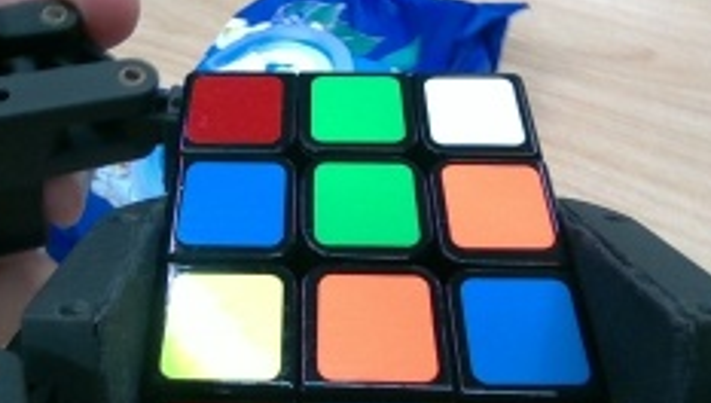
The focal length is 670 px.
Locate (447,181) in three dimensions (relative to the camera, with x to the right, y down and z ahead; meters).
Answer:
(0.012, -0.003, 0.090)

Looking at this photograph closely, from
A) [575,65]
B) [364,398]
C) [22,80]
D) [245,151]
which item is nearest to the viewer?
[364,398]

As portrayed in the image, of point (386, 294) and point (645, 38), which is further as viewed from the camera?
point (645, 38)

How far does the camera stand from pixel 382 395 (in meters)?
0.073

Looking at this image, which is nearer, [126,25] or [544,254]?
[544,254]

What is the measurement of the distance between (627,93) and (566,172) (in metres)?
0.051

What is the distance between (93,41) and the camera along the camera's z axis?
13.2 cm

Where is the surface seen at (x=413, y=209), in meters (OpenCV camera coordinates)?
(0.007, 0.001, 0.087)

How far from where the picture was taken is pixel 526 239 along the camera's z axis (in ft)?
0.282

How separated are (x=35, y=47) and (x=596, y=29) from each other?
0.852 ft

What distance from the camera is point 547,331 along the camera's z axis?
3.12 inches

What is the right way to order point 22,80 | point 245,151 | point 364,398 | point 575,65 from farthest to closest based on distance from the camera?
point 575,65
point 22,80
point 245,151
point 364,398

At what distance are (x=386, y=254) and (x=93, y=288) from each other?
1.39 inches

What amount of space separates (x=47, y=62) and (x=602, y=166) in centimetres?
20.3

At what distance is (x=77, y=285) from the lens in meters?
0.065

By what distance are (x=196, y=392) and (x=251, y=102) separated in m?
0.043

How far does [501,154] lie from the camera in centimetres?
9.3

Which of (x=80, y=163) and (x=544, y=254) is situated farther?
(x=80, y=163)

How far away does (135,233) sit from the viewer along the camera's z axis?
3.07 inches

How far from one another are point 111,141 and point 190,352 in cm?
6.1

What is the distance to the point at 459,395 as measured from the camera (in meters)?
0.074

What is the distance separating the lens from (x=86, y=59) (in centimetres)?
13.0

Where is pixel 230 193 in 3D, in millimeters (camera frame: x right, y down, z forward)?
(-17, -1, 88)
